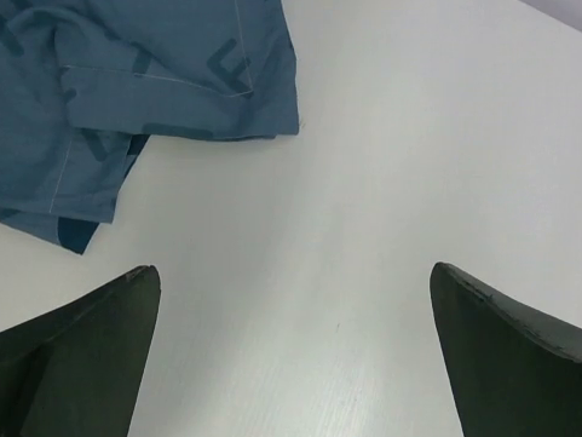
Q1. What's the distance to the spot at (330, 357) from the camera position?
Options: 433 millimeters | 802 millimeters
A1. 433 millimeters

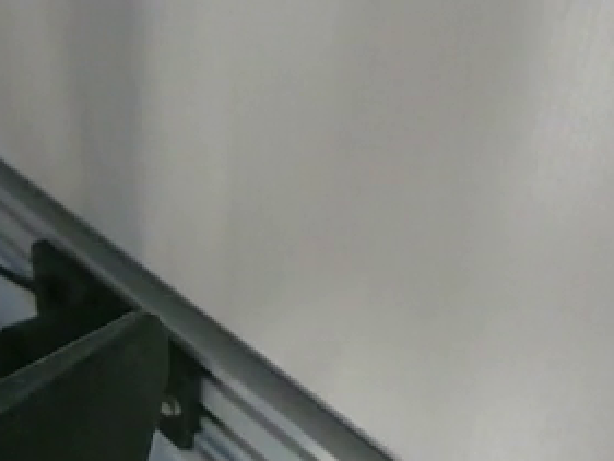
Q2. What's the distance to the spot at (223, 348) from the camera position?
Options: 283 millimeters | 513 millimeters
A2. 513 millimeters

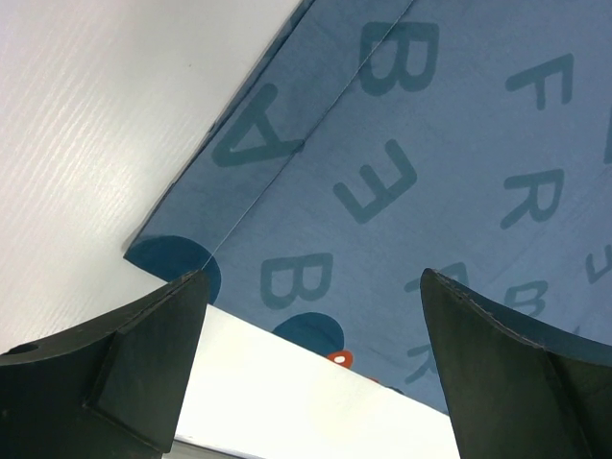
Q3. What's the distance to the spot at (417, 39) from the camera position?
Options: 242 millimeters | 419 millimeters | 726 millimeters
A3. 242 millimeters

